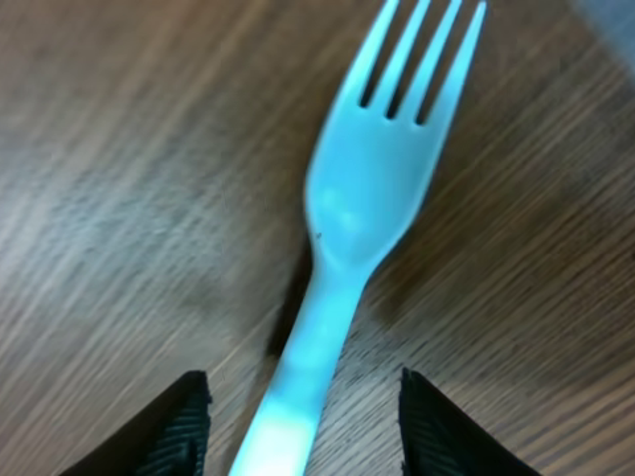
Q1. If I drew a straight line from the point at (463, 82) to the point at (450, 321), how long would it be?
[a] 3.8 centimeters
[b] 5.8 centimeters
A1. b

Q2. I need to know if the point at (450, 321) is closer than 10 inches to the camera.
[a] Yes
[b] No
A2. a

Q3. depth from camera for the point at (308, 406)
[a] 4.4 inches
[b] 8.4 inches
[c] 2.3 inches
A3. a

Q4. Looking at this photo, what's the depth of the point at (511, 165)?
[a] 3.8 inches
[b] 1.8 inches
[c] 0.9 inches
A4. a

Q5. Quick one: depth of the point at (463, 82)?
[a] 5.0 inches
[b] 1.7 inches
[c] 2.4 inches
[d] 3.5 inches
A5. d

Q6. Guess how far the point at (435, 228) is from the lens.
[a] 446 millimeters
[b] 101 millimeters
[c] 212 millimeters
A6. b

